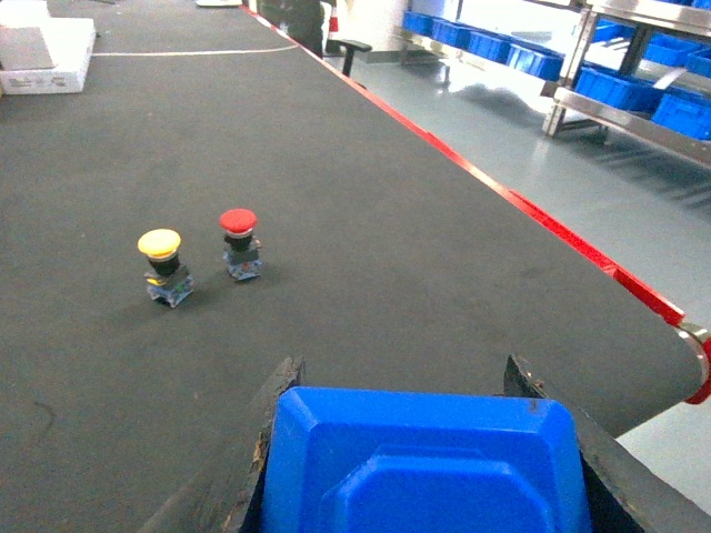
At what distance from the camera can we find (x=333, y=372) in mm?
435

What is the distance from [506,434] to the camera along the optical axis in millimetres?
67

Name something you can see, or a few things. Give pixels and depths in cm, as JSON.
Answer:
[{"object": "blue plastic bin", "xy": [422, 468], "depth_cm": 5.9}, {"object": "dark bench", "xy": [367, 212], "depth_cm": 67.8}, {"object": "yellow-capped button", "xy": [164, 265], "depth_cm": 45.4}]

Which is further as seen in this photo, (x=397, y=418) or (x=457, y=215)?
(x=457, y=215)

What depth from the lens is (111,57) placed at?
1.189m

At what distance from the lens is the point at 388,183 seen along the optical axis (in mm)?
758

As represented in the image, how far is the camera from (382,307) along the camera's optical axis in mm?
512

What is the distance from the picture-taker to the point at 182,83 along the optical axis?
107.7 cm

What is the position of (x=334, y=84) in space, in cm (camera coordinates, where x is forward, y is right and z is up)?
(116.2, -7.5, 50.2)

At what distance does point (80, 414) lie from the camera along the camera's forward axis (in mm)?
379

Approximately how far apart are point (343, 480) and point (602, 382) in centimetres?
47.8

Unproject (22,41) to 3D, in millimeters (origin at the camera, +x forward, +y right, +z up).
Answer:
(904, -685, 477)

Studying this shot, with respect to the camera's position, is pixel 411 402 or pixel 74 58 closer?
pixel 411 402

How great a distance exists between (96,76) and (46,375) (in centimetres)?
94.4

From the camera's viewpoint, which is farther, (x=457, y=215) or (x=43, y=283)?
(x=457, y=215)

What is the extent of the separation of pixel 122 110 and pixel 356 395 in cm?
104.8

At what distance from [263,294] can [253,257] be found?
0.045 m

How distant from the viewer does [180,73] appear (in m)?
1.128
